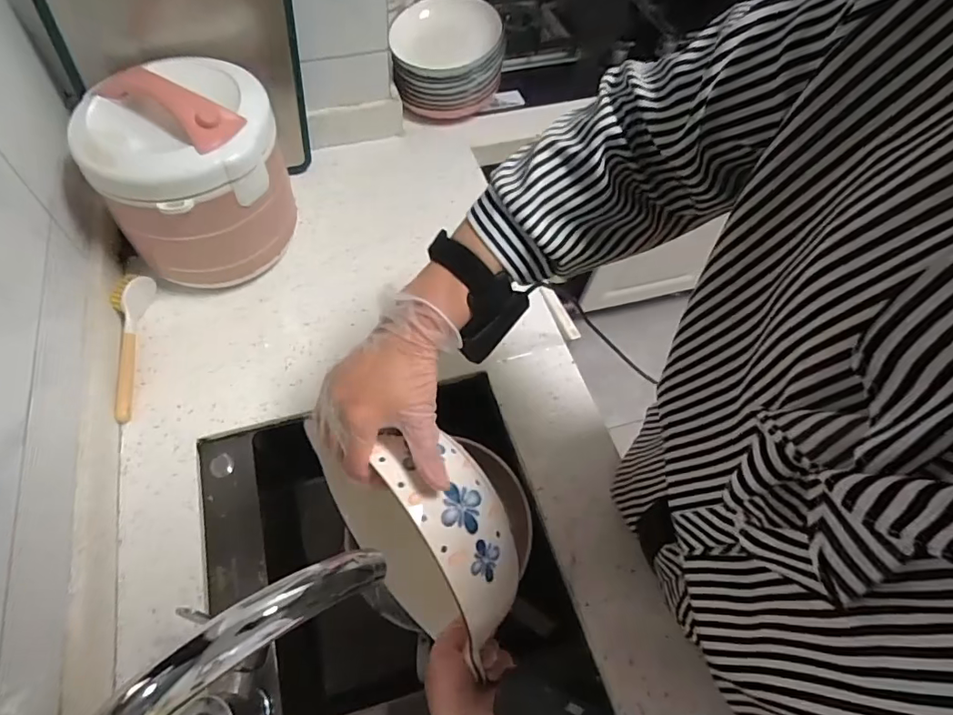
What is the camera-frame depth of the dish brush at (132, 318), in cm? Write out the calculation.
Edge pixels: (147, 276), (117, 423)
Physical size parallel to the image plane ≈ 19.3 cm
Size in pixels = √((147 − 117)² + (423 − 276)²) = 150 px
Focal length ≈ 510 px
Depth = focal length × physical size / size in pixels = 510 × 19.3 / 150 = 65.6 cm
